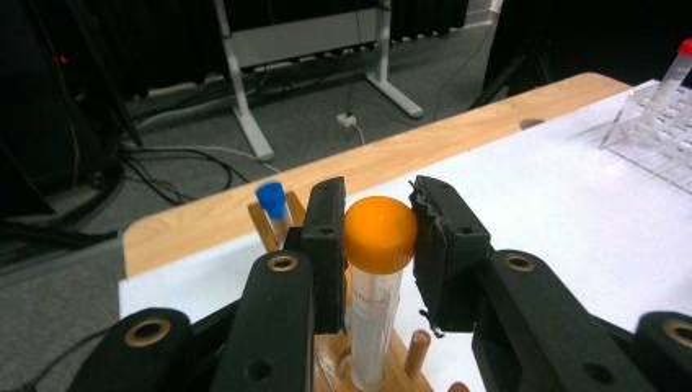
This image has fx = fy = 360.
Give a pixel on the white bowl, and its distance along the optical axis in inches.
not in frame
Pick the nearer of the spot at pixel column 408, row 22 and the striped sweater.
no striped sweater visible
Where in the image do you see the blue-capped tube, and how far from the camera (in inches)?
column 275, row 208, 8.2 inches
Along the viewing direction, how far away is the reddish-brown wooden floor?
not in view
